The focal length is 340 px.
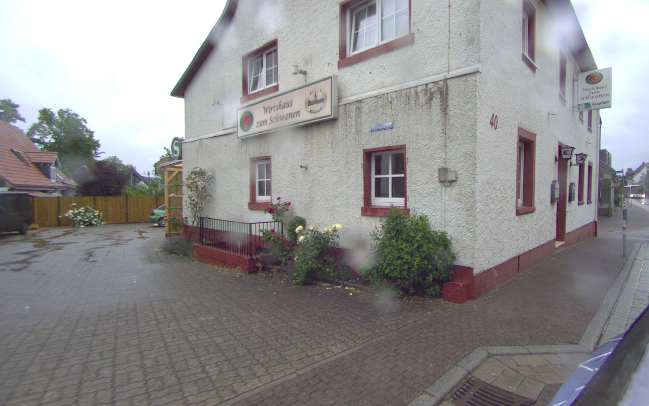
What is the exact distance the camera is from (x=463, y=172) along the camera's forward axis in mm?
4982

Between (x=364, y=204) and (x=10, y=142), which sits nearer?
(x=364, y=204)

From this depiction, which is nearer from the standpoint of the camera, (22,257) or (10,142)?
(22,257)

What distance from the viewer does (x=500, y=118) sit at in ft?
17.8

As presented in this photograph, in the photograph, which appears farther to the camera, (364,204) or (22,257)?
(22,257)

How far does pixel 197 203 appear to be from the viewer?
36.3 ft

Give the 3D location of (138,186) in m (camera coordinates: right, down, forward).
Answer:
(-20.67, -1.42, 38.18)

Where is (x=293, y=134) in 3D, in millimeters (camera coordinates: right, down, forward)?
(-598, -1407, 7611)

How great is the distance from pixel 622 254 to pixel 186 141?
13.3m

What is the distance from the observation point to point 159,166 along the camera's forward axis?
14873 millimetres

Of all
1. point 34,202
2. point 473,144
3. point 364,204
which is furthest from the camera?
point 34,202

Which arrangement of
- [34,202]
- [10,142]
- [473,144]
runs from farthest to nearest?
[10,142]
[34,202]
[473,144]

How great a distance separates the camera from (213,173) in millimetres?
10259

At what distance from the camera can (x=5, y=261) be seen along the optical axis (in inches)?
379

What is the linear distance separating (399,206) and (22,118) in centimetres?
6971

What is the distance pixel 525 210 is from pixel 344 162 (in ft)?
11.7

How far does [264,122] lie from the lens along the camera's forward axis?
8.13m

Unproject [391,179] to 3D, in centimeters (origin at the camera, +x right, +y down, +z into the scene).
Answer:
(127, -34, 598)

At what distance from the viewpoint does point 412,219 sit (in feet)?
17.8

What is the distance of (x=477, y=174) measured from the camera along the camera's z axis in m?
4.84

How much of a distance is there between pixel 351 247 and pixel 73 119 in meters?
73.6

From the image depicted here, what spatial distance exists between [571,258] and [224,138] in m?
9.44

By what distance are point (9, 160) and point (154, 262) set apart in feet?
75.9
